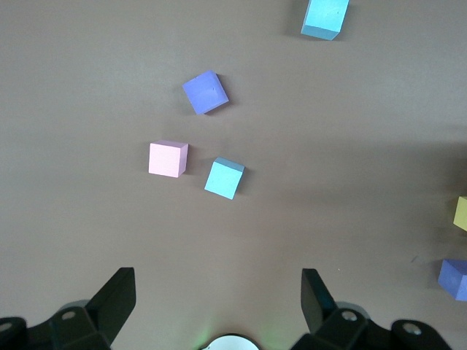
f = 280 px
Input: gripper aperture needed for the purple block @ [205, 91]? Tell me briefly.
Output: Probably around 2.5in.
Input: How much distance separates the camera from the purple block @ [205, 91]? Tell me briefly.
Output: Somewhere near 20.3in.
